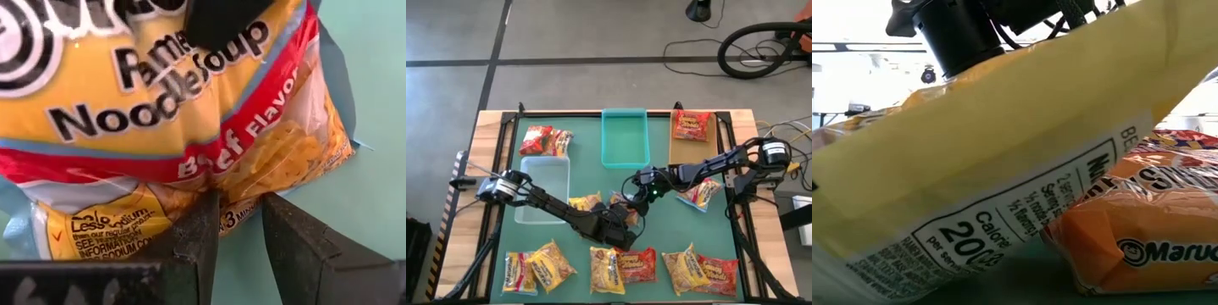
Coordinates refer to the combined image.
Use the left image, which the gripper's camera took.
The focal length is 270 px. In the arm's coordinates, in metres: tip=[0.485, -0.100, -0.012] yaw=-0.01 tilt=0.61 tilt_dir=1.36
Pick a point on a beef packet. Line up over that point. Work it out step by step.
Beef packet: at (154, 127)
Spot straight below the gripper: (240, 202)
Gap right in the picture ≈ -0.031 m
Gap up in the picture ≈ 0.017 m
Picture right, in the arm's axes = (cos(yaw), sin(yaw)) = (cos(-0.01), sin(-0.01)) = (1.000, -0.010)
Picture up, in the arm's axes = (-sin(yaw), cos(yaw)) = (0.010, 1.000)
Move = gap right × picture right + gap up × picture up = -0.031 × (1.000, -0.010) + 0.017 × (0.010, 1.000) = (-0.031, 0.017) m
Target = tip + move = (0.485, -0.100) + (-0.031, 0.017) = (0.454, -0.083) m
Distance to move = √((-0.031)² + 0.017²) = 0.035 m
Lined up already (within 0.02 m)? 0.035 ≥ 0.02, so no
